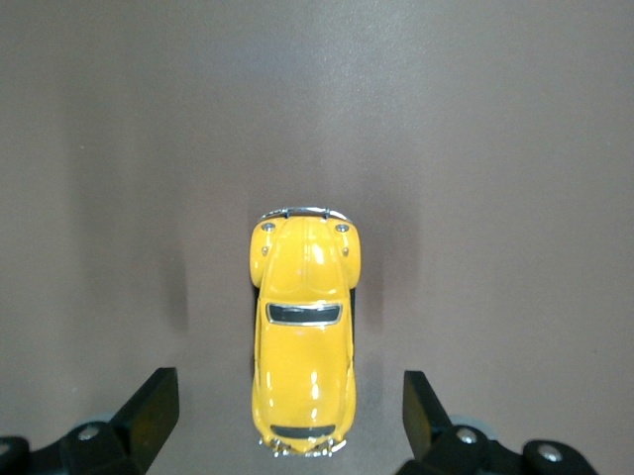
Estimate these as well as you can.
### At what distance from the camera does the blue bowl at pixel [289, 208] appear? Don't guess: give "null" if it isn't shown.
null

### Along the viewing direction, how far away is the spot at [384, 332]?
0.186 m.

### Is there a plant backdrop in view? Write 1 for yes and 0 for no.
0

